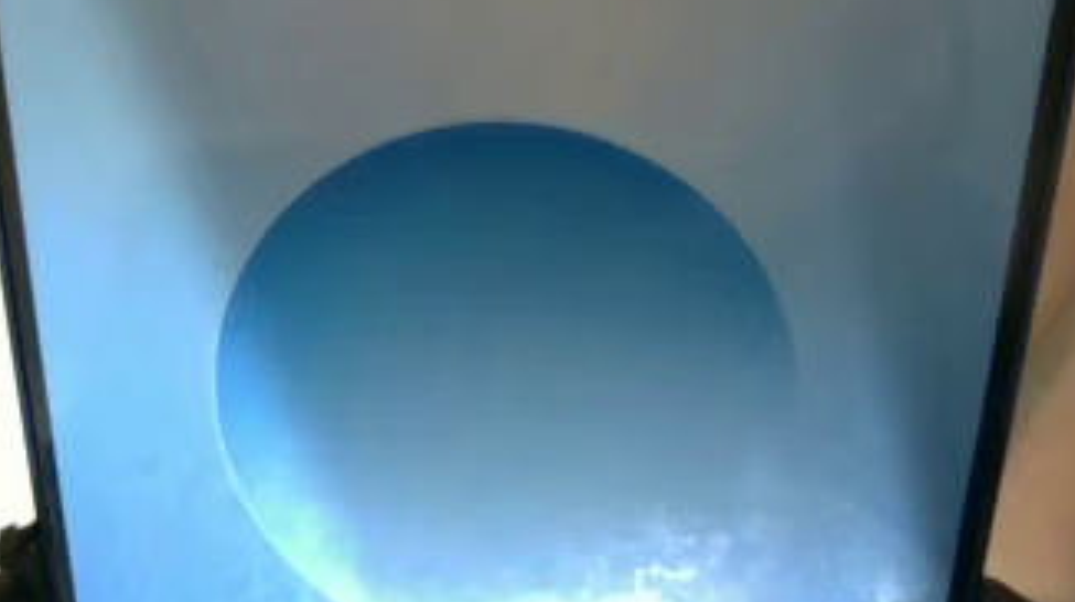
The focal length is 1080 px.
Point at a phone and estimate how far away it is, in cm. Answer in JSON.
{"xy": [527, 1], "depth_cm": 6.9}
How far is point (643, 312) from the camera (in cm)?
7.6
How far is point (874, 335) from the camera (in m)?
0.077
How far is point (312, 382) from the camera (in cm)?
7.7
